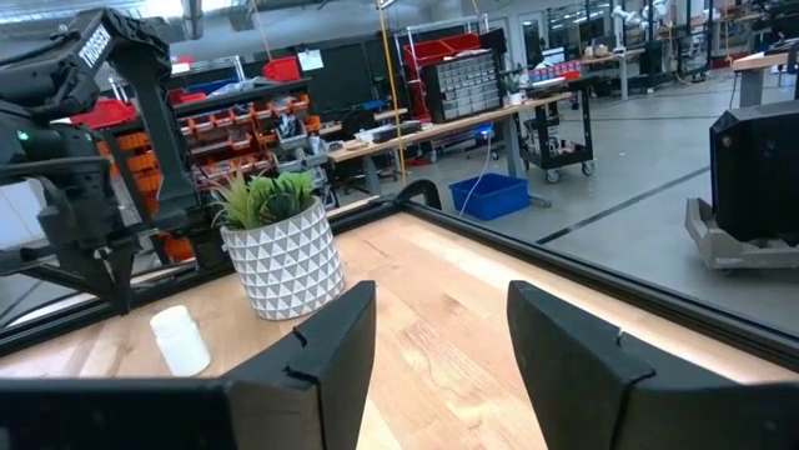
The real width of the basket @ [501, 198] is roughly 0.54 m.
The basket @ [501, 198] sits 2.80 m from the camera.
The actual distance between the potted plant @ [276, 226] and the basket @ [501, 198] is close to 2.49 m.
